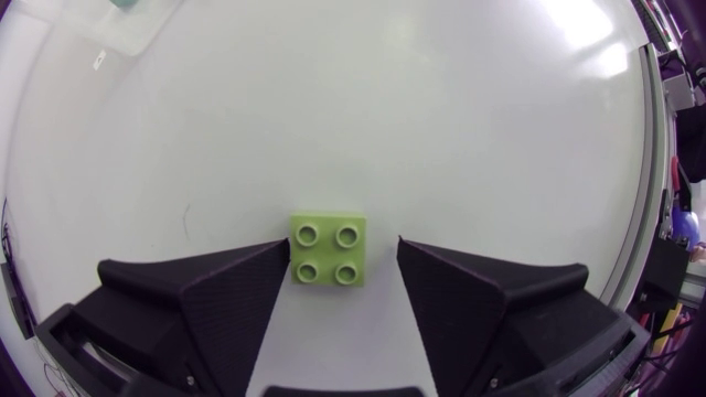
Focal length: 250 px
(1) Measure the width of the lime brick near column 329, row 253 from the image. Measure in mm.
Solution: 32
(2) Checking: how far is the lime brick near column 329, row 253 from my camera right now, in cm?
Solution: 10.3
